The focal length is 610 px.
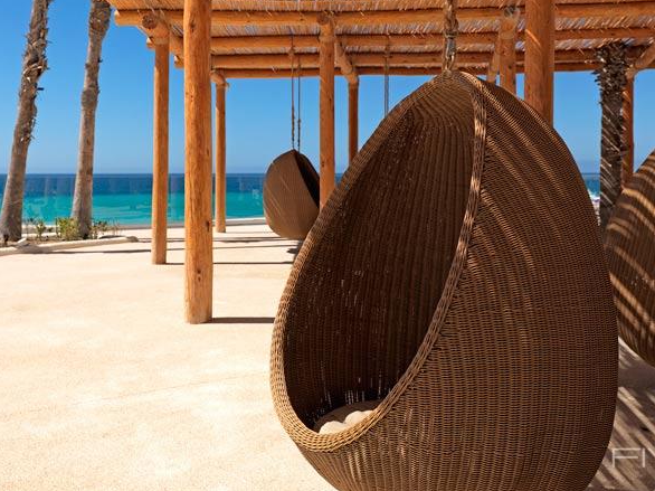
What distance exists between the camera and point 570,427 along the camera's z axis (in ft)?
4.85

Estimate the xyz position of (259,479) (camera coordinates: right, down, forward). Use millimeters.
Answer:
(-239, 828, 2324)

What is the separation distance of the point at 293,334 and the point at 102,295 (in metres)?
4.00

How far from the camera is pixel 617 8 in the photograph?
19.6ft

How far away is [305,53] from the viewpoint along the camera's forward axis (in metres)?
8.67

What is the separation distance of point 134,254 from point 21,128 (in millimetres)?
3056

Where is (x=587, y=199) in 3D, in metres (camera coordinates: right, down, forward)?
(0.73, -0.13, 1.68)

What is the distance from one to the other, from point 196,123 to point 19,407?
2277 millimetres

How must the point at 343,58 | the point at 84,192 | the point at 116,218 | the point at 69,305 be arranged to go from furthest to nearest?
the point at 116,218 > the point at 84,192 > the point at 343,58 > the point at 69,305

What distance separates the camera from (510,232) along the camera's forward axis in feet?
4.75

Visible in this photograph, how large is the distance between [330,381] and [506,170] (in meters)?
1.08

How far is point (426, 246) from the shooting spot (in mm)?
2476

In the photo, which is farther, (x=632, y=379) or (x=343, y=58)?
(x=343, y=58)

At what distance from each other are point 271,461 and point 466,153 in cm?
145

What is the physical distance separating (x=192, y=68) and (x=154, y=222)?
3.35m

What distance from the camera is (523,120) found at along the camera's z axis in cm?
167

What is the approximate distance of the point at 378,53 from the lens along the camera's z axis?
8.60 metres

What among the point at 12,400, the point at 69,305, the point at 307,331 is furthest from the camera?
the point at 69,305

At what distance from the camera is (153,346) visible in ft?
13.1

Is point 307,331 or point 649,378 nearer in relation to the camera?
point 307,331

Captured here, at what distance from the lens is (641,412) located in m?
2.87

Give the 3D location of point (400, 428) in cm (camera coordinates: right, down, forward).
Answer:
(16, 39, 138)

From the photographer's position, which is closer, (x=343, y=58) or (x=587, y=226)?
(x=587, y=226)
